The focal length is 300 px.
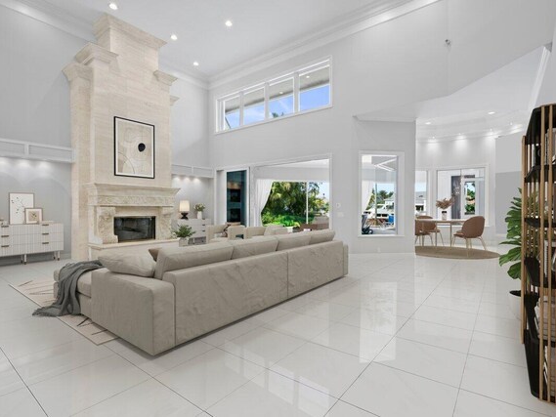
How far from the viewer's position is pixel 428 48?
6.29 m

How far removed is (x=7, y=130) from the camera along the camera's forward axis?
6510mm

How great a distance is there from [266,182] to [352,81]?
6148mm

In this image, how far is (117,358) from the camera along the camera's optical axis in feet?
8.07

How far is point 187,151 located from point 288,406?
957cm

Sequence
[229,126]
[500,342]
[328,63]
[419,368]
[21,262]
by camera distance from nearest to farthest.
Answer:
1. [419,368]
2. [500,342]
3. [21,262]
4. [328,63]
5. [229,126]

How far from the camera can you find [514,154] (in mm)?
8999

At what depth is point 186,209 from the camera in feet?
32.7

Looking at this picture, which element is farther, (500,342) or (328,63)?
(328,63)

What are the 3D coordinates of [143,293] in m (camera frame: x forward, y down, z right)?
(2.45, 0.68, -1.08)

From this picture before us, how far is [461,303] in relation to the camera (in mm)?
3837

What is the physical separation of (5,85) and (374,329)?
8503mm

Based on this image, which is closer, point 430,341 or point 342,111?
point 430,341

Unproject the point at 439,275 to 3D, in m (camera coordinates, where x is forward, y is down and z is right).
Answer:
(5.32, 1.18, 2.82)

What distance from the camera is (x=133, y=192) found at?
773cm

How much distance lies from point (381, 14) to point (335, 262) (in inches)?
234

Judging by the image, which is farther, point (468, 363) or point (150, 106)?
point (150, 106)

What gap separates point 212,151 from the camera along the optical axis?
35.8ft

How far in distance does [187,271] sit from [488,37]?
230 inches

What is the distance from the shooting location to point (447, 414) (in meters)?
1.79

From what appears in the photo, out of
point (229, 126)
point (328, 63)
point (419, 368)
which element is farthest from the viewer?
point (229, 126)

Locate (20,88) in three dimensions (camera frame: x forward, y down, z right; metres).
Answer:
(6.69, -2.64, -5.66)

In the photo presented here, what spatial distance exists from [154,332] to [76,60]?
315 inches
